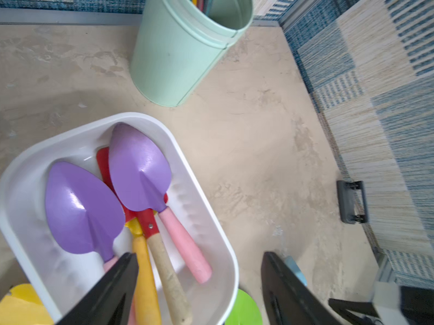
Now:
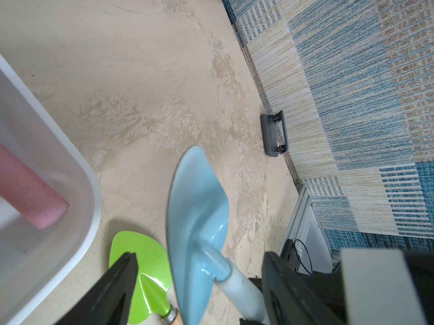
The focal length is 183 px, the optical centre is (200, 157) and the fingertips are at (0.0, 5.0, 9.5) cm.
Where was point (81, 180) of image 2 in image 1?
[225, 257]
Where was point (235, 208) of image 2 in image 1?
[311, 275]
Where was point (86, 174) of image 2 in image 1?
[231, 254]
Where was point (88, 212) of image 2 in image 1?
[228, 279]
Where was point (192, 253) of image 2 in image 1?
out of view
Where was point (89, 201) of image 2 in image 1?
[229, 273]
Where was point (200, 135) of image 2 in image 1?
[283, 206]
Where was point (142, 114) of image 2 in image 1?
[244, 192]
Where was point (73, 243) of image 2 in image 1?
[219, 298]
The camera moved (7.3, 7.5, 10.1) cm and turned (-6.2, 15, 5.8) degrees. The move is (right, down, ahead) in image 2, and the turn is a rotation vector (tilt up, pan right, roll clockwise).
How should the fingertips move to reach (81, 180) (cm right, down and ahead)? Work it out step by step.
In image 1: (225, 257)
Lens distortion: small
With the camera's turn undone = (225, 257) rotated by (6.2, -15, -5.8) degrees = (185, 231)
Disparity in x = 185 - 81 = 104 px
Pixels from centre = 185 - 200 = -15 px
Depth = (focal length · move right - pixels from centre · move ahead) / disparity = (183 · 7.3 - (-15) · 10.1) / 104 = (1335.9 - (-151.5)) / 104 = 1487.4 / 104 = 14.3 cm
Right of the camera ≈ -9.3 cm
Down from the camera ≈ 1.6 cm
From the fingertips = (right, down, depth) - fingertips = (-9.3, 1.6, 14.3) - (0.0, 5.0, 9.5) = (-9.3, -3.4, 4.8) cm
If I closed now, would that point be between the fingertips? no
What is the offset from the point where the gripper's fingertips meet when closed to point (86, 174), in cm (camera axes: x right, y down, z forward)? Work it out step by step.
In image 1: (231, 254)
Lens distortion: small
With the camera's turn undone = (231, 254) rotated by (6.2, -15, -5.8) degrees = (191, 228)
Disparity in x = 191 - 86 = 105 px
Pixels from centre = 191 - 200 = -9 px
Depth = (focal length · move right - pixels from centre · move ahead) / disparity = (183 · 7.3 - (-9) · 10.1) / 105 = (1335.9 - (-90.9)) / 105 = 1426.8 / 105 = 13.6 cm
Right of the camera ≈ -8.5 cm
Down from the camera ≈ 1.1 cm
From the fingertips = (right, down, depth) - fingertips = (-8.5, 1.1, 13.6) - (0.0, 5.0, 9.5) = (-8.5, -3.9, 4.1) cm
If I closed now, would that point be between the fingertips? no
